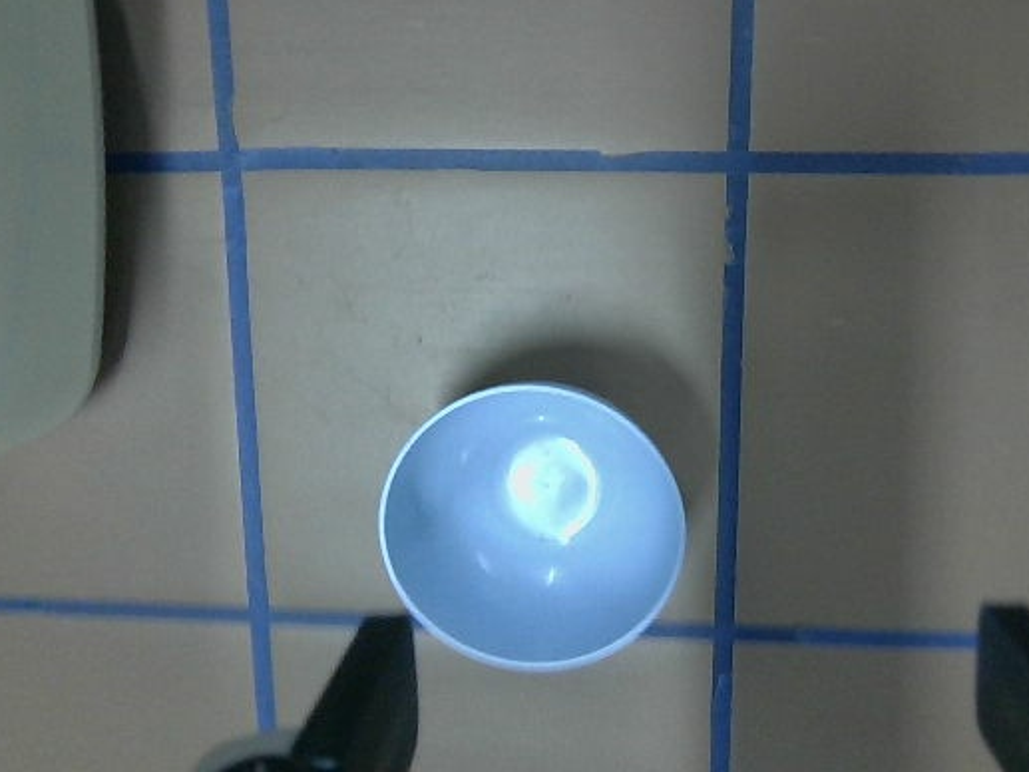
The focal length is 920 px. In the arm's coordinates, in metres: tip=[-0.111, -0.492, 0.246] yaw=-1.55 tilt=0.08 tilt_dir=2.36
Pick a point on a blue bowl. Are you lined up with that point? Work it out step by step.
Blue bowl: at (530, 512)
Going straight down, the gripper lands at: (680, 324)
Gap right in the picture ≈ -0.074 m
Gap up in the picture ≈ -0.091 m
Picture right, in the arm's axes = (cos(yaw), sin(yaw)) = (cos(-1.55), sin(-1.55)) = (0.021, -1.000)
Picture up, in the arm's axes = (-sin(yaw), cos(yaw)) = (1.000, 0.021)
Move = gap right · picture right + gap up · picture up = -0.074 · (0.021, -1.000) + (-0.091) · (1.000, 0.021) = (-0.093, 0.072) m
Goal = tip + move = (-0.111, -0.492) + (-0.093, 0.072) = (-0.204, -0.420) m
Length of the move = √((-0.093)² + 0.072²) = 0.118 m
Lined up (within 0.02 m)? 0.118 ≥ 0.02, so no
